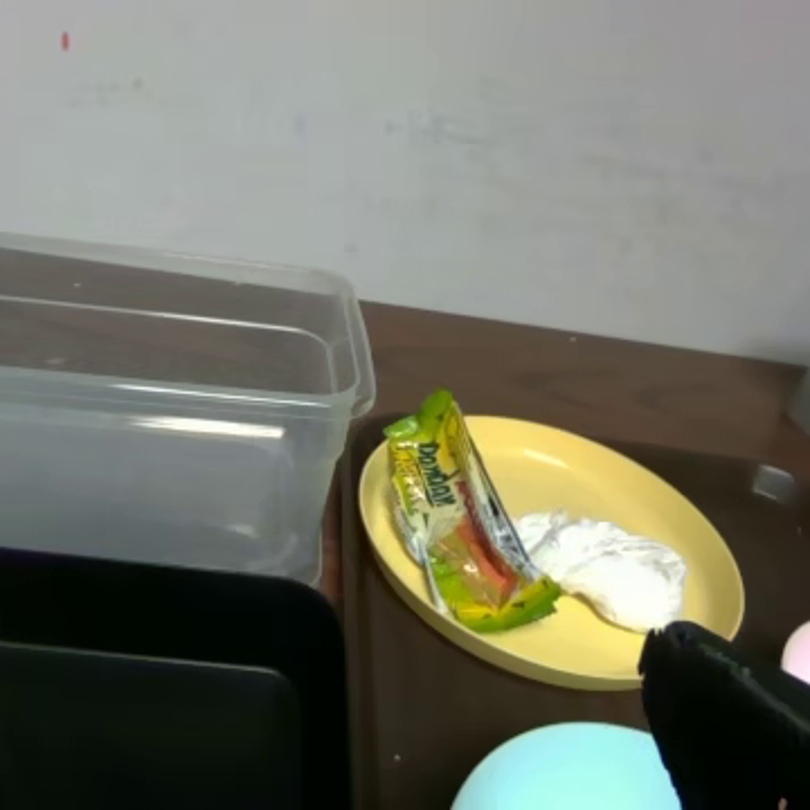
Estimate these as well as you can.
Horizontal centring check: should the white tissue move left or right, with the camera held still? Left
Which direction on screen, down or up, brings the light blue bowl at column 570, row 763 to the white tissue? Up
Does the light blue bowl at column 570, row 763 need to be pushed right or left to be horizontally centred in the photo? Left
